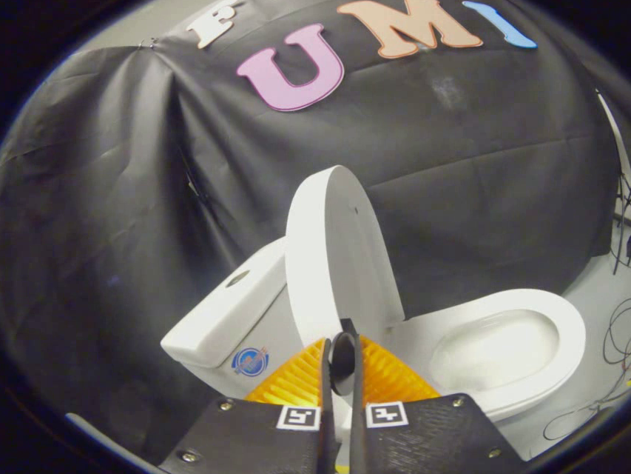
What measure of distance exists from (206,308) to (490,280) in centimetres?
80.6

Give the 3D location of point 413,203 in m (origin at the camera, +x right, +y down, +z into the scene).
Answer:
(0.278, -0.113, 0.645)

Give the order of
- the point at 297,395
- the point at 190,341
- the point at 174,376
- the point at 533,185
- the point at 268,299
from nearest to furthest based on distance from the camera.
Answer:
the point at 297,395 → the point at 190,341 → the point at 268,299 → the point at 174,376 → the point at 533,185

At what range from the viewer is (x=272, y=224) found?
75.0 cm

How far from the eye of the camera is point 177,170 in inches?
23.09

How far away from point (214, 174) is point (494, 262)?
91.4 cm

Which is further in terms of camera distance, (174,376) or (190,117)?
(190,117)

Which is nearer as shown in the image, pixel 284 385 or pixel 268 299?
pixel 284 385

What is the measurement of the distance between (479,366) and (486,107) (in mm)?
773

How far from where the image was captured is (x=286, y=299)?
332mm

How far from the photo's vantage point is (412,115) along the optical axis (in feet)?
1.817

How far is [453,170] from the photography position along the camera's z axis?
57.7cm

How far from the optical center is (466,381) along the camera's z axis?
33.8 cm

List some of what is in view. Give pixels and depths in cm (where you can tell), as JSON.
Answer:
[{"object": "toilet bowl", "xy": [500, 346], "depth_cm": 35.1}, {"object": "toilet lid", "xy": [337, 258]}]

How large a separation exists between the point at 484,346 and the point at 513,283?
392mm

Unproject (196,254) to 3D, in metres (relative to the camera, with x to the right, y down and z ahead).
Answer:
(-0.309, 0.047, 0.573)

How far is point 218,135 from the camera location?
67.5 centimetres

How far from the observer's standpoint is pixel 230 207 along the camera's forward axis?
0.663 metres
